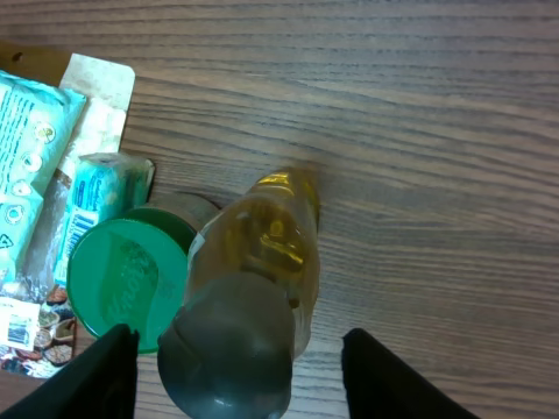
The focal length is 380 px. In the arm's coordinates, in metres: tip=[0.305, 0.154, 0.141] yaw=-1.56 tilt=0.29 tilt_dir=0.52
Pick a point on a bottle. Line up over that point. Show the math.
Bottle: pixel (234, 338)
Spot straight below the gripper: (247, 346)
Offset right in the picture ≈ -0.001 m
Offset up in the picture ≈ 0.010 m
Picture right, in the arm's axes = (cos(yaw), sin(yaw)) = (cos(-1.56), sin(-1.56)) = (0.011, -1.000)
Picture up, in the arm's axes = (-sin(yaw), cos(yaw)) = (1.000, 0.011)
Move = offset right × picture right + offset up × picture up = -0.001 × (0.011, -1.000) + 0.010 × (1.000, 0.011) = (0.010, 0.001) m
Target = tip + move = (0.305, 0.154) + (0.010, 0.001) = (0.315, 0.155) m
Distance to move = √(0.010² + 0.001²) = 0.010 m
Lined up before the move (within 0.02 m)? 0.010 < 0.02, so yes
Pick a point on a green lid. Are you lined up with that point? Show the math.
Green lid: pixel (128, 256)
Spot straight below the gripper: (247, 346)
Offset right in the picture ≈ -0.065 m
Offset up in the picture ≈ -0.001 m
Picture right, in the arm's axes = (cos(yaw), sin(yaw)) = (cos(-1.56), sin(-1.56)) = (0.011, -1.000)
Picture up, in the arm's axes = (-sin(yaw), cos(yaw)) = (1.000, 0.011)
Move = offset right × picture right + offset up × picture up = -0.065 × (0.011, -1.000) + (-0.001) × (1.000, 0.011) = (-0.002, 0.065) m
Target = tip + move = (0.305, 0.154) + (-0.002, 0.065) = (0.303, 0.219) m
Distance to move = √((-0.002)² + 0.065²) = 0.065 m
Lined up (within 0.02 m)? 0.065 ≥ 0.02, so no
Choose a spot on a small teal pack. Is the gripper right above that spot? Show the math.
Small teal pack: pixel (110, 187)
Spot straight below the gripper: (247, 346)
Offset right in the picture ≈ -0.091 m
Offset up in the picture ≈ 0.025 m
Picture right, in the arm's axes = (cos(yaw), sin(yaw)) = (cos(-1.56), sin(-1.56)) = (0.011, -1.000)
Picture up, in the arm's axes = (-sin(yaw), cos(yaw)) = (1.000, 0.011)
Move = offset right × picture right + offset up × picture up = -0.091 × (0.011, -1.000) + 0.025 × (1.000, 0.011) = (0.024, 0.091) m
Target = tip + move = (0.305, 0.154) + (0.024, 0.091) = (0.329, 0.245) m
Distance to move = √(0.024² + 0.091²) = 0.094 m
Lined up (within 0.02 m)? 0.094 ≥ 0.02, so no
